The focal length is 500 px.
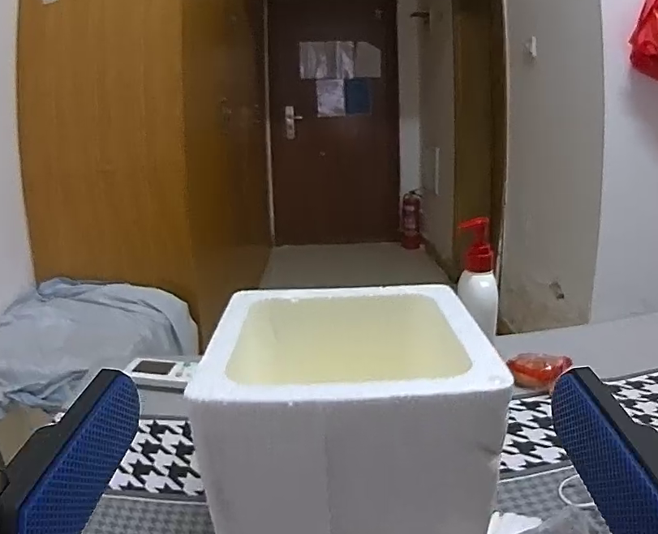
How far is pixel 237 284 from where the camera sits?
7.684ft

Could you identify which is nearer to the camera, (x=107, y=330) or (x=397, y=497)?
(x=397, y=497)

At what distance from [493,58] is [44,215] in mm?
2267

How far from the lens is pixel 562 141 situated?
1599 mm

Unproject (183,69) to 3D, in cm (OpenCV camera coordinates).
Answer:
(-43.9, -58.4, 136.5)

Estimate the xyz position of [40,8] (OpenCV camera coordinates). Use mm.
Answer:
(-939, -804, 1247)

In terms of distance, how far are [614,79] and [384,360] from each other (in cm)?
134.6

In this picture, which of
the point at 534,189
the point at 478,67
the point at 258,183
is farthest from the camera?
the point at 258,183

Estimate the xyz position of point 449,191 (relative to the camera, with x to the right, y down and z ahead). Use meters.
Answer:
(0.766, -0.476, 3.100)

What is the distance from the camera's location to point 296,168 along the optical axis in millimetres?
3935

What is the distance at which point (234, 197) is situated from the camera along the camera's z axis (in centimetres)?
234.6

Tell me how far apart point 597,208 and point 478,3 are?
174.2 centimetres

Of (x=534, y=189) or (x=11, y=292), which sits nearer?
(x=11, y=292)

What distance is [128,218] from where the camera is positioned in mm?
1466

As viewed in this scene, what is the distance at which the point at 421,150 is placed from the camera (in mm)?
3803

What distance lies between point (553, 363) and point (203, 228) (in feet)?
4.449

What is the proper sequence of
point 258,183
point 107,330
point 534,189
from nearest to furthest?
point 107,330, point 534,189, point 258,183

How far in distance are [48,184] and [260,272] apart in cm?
185.2

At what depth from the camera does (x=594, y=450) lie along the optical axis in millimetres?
87

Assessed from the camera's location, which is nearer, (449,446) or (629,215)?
(449,446)

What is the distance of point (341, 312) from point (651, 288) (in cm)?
152.4

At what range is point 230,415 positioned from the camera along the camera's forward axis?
252mm

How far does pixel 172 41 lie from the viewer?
4.305ft
